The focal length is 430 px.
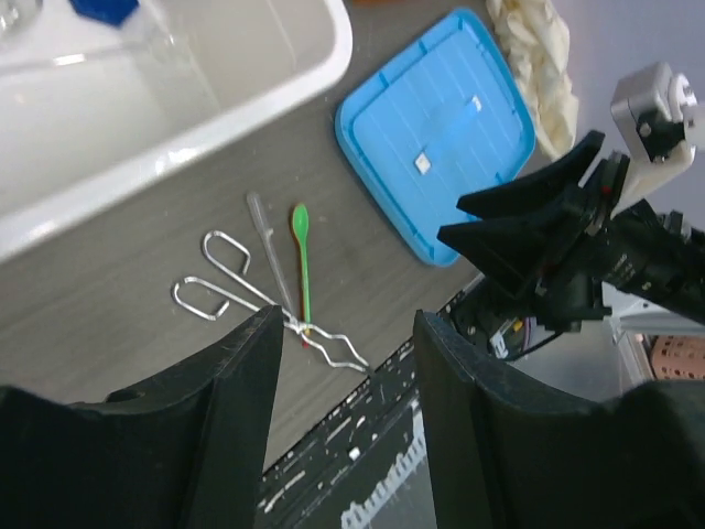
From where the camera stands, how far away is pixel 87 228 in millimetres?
339

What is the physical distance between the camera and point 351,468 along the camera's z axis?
0.458 metres

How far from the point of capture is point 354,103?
0.495 meters

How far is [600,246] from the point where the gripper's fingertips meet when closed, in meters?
0.207

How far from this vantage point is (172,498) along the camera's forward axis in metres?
0.064

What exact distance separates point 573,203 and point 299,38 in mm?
213

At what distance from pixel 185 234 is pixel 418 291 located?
0.282 m

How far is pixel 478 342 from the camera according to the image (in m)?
0.574

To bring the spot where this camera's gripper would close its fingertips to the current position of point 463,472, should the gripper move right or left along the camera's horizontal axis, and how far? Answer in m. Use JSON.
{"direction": "right", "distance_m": 0.023}

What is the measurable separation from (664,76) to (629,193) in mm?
63

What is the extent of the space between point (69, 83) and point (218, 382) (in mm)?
366

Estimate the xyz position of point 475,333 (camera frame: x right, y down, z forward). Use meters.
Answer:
(0.162, 0.088, 0.570)

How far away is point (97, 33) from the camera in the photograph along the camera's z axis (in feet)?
1.158

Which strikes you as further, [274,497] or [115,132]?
[274,497]

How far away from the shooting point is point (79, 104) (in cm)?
34.2

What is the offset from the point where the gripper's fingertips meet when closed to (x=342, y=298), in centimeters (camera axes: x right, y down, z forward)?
(-0.9, 1.7, 32.1)

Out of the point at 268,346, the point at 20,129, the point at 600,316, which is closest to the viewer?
the point at 268,346

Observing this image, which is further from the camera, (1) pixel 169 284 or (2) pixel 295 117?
(2) pixel 295 117

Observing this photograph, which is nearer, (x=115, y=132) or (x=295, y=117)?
(x=115, y=132)

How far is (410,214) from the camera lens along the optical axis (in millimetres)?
532

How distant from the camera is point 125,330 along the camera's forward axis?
13.72 inches

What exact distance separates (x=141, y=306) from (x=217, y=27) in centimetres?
24.0

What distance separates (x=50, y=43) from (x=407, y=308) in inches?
16.58

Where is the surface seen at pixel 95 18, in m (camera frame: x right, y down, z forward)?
(-0.210, -0.203, 0.348)

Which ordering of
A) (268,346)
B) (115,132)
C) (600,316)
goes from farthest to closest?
(600,316)
(115,132)
(268,346)

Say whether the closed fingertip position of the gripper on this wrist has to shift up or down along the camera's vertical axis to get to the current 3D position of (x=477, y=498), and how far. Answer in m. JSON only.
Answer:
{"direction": "down", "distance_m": 0.023}

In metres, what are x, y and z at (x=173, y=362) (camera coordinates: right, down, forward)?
(-0.153, 0.081, 0.368)
